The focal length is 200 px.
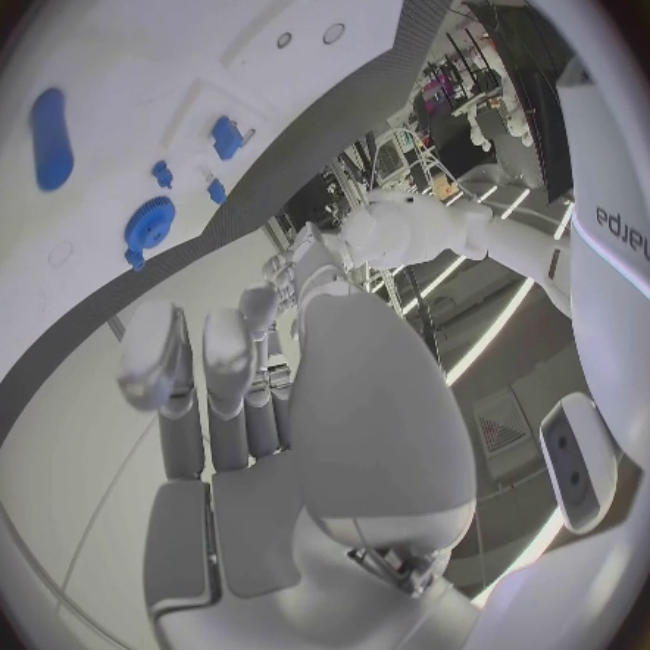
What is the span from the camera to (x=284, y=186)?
0.49m

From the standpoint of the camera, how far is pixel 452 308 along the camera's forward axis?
3.20m

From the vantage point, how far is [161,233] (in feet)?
0.55

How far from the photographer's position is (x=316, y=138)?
33.5 cm

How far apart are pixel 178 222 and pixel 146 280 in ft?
0.46

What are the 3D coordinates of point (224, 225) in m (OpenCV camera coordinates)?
(-0.230, -0.186, 0.404)

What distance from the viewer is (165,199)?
153 millimetres

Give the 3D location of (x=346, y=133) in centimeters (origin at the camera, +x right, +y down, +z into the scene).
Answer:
(5.6, -37.2, 40.0)

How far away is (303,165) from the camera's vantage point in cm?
43.5

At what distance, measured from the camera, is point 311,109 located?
8.66 inches

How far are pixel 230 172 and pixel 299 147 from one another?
0.16m

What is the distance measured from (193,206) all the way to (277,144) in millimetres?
147

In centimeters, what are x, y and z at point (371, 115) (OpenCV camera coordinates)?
(11.6, -40.0, 37.2)

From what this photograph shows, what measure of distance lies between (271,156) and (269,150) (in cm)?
2.6

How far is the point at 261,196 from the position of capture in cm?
42.5

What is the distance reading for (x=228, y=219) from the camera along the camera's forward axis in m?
0.40

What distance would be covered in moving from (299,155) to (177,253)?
29.1cm

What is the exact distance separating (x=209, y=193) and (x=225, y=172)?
0.103 feet
